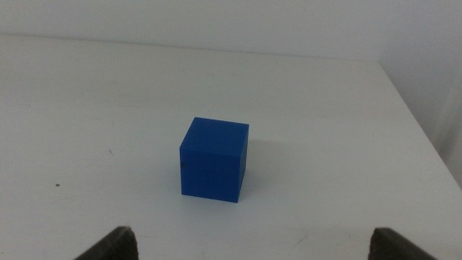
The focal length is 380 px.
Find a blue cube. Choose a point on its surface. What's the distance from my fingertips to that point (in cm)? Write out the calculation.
Where the fingertips would meet: at (253, 256), depth: about 11.9 cm
Blue cube: at (213, 158), depth: about 29.9 cm
Ahead = object depth - fingertip depth = 29.9 - 11.9 = 18.0 cm
Right of the fingertips: about -2.0 cm
Down from the fingertips: about -2.8 cm
Straight-line distance = sqrt(ahead^2 + right^2 + down^2) = sqrt(18.0^2 + (-2.0)^2 + (-2.8)^2) = 18.3 cm
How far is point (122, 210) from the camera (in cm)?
30.9
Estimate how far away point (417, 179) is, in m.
0.36
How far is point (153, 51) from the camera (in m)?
0.60
